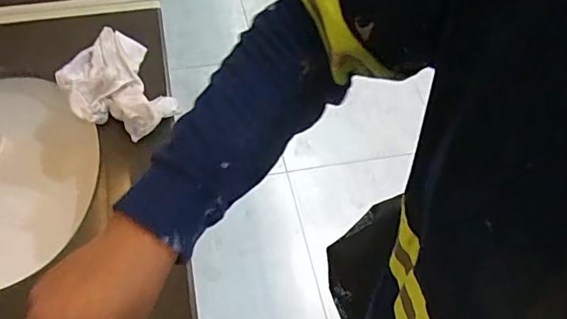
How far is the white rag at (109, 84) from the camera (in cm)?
82.7
